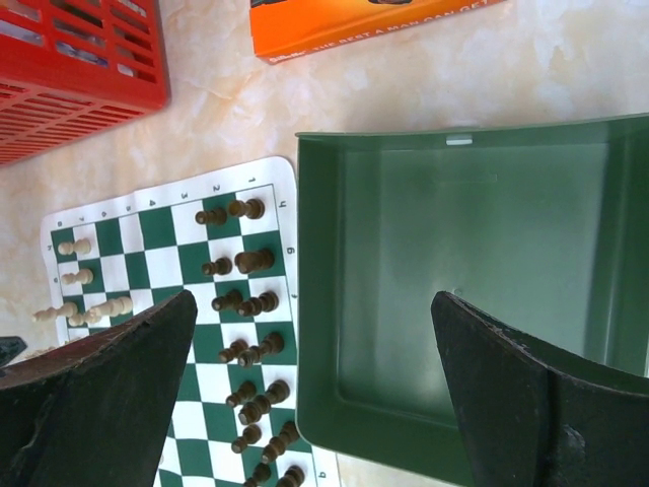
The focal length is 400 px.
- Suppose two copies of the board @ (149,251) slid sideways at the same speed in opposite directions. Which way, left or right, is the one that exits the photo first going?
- Left.
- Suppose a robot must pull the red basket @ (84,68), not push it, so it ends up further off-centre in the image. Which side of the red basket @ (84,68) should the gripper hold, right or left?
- Left.
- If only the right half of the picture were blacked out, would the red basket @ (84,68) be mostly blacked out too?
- No.
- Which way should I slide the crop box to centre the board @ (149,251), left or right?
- Left.
